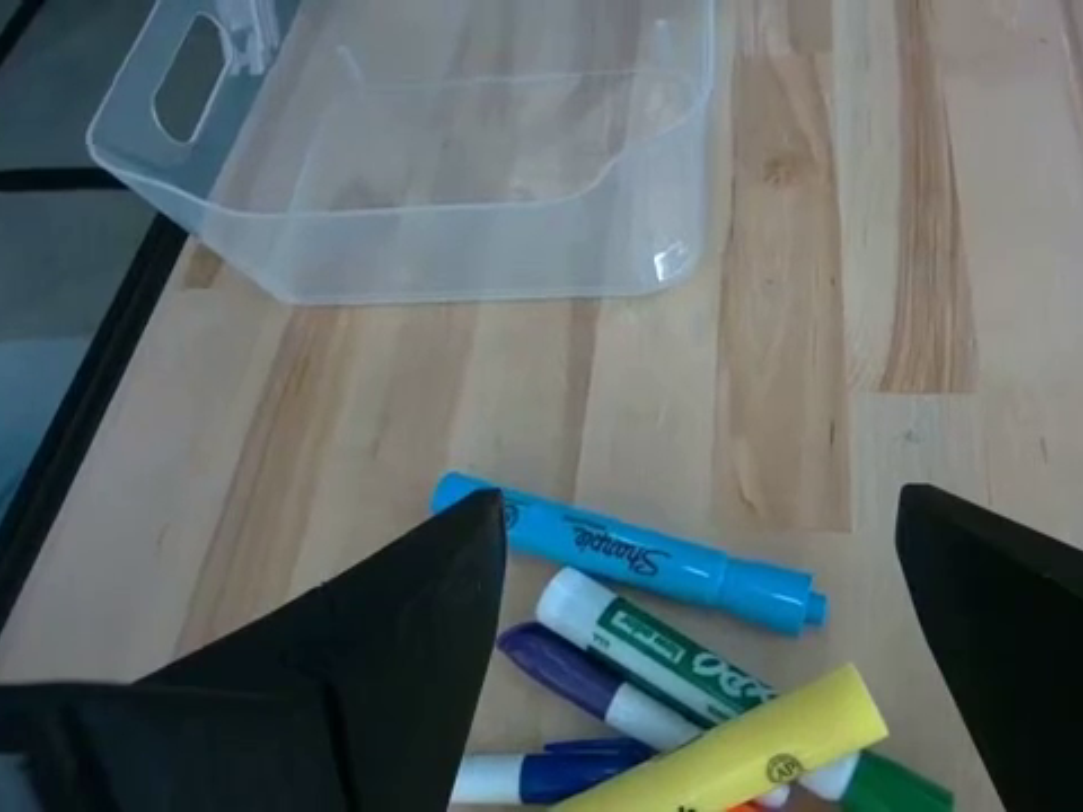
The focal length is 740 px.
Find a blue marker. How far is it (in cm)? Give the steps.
Location: (646, 560)
Edge pixels: (432, 498), (824, 611)
Size in pixels = sqrt((824 - 432)**2 + (611 - 498)**2) = 408 px
Real size ~ 12.1 cm
Distance = focal length * real size / size in pixels = 740 * 12.1 / 408 = 21.9 cm
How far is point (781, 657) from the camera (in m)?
0.208
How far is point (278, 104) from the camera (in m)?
0.348
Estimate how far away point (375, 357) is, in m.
0.273
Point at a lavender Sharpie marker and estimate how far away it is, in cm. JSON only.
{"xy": [542, 652], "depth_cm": 20.5}
